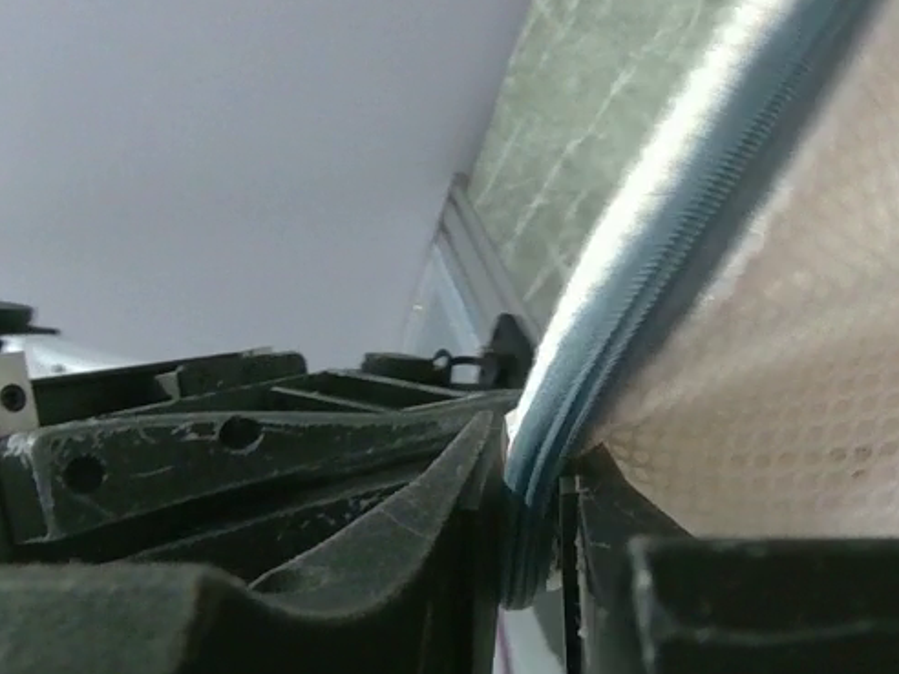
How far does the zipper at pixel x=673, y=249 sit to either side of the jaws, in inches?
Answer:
Right by 0.9 inches
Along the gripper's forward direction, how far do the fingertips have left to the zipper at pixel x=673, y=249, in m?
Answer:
0.006 meters
